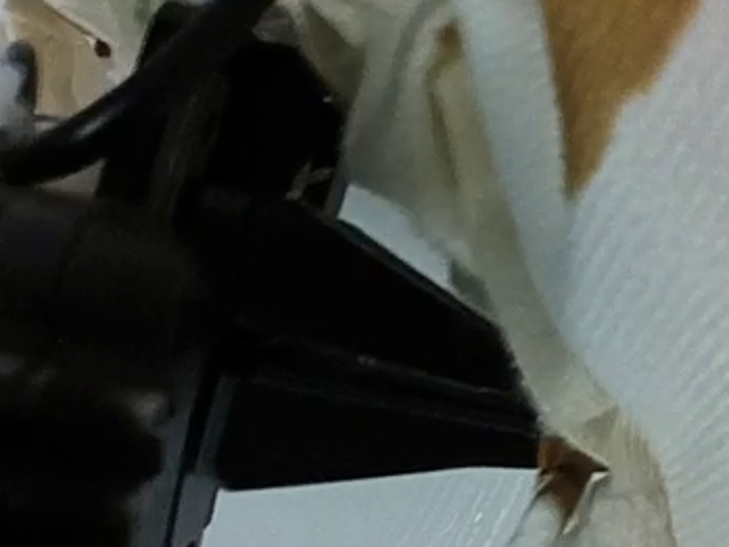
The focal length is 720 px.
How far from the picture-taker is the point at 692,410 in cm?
5.8

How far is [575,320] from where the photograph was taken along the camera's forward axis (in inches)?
2.51

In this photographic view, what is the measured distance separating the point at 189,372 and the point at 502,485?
141 mm

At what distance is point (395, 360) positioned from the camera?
0.112m

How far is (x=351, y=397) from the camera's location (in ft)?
0.365

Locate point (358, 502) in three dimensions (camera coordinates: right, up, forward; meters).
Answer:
(-0.003, -0.083, 0.253)

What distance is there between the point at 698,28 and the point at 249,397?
83 mm

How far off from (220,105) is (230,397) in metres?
0.049

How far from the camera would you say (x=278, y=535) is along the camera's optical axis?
27.5 centimetres

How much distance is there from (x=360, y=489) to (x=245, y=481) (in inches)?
5.87

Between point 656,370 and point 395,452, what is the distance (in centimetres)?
6.2

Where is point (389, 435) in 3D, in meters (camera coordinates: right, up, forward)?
(0.004, -0.026, 0.113)

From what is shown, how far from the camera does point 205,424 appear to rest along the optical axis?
0.356ft

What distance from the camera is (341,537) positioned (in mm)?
254

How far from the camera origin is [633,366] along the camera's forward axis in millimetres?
61

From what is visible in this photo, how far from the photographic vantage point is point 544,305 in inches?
2.72

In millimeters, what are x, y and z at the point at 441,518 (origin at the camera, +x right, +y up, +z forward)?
(25, -82, 228)

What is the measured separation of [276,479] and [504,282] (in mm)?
58
